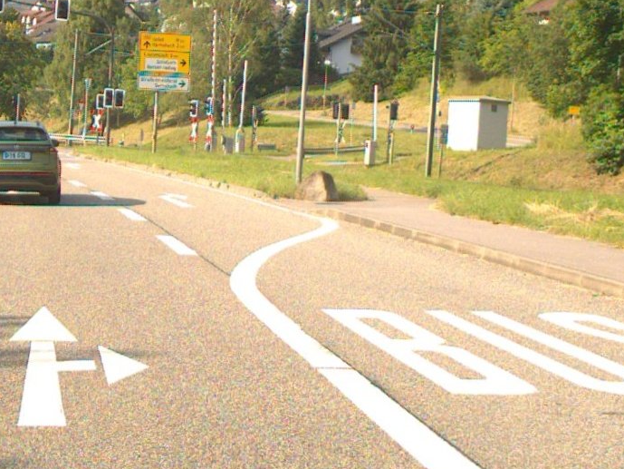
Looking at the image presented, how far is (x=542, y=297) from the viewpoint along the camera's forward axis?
48.2 feet

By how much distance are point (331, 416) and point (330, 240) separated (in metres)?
12.7

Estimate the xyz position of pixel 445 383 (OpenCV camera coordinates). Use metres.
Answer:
(0.82, 0.89, 9.50)

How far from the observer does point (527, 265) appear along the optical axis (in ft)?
55.6

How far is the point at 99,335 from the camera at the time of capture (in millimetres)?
10965

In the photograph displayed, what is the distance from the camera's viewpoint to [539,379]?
386 inches

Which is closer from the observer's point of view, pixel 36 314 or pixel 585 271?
pixel 36 314

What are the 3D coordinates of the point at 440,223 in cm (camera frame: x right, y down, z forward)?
(203, -17, 2387)

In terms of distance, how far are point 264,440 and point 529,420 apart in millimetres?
1680

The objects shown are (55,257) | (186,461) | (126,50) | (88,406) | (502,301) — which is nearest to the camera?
(186,461)

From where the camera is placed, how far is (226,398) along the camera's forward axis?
8687 millimetres

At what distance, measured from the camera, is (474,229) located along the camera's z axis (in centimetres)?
2276

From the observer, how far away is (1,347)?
33.7ft

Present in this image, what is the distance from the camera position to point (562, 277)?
51.9 ft

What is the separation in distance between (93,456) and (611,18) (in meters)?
53.8

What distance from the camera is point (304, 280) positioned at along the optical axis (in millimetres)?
15386

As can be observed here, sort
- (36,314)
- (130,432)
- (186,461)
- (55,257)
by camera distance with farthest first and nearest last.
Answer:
(55,257) > (36,314) > (130,432) > (186,461)

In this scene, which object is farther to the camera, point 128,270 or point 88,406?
point 128,270

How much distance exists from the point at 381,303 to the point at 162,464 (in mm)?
6882

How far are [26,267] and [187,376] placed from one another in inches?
279

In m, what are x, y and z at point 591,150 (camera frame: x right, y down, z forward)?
(11.07, -3.24, 60.08)

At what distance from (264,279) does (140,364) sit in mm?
5655
